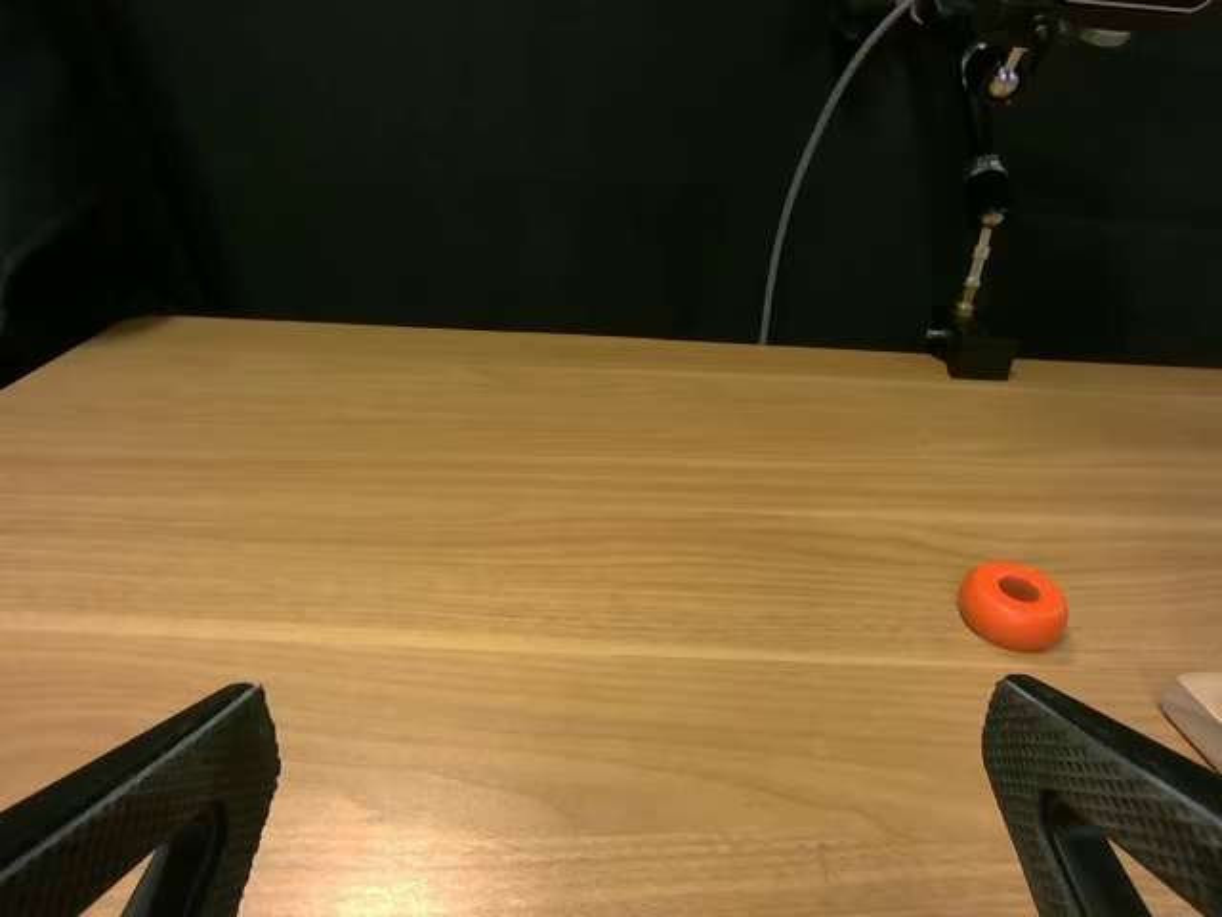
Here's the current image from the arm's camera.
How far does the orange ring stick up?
2.0 centimetres.
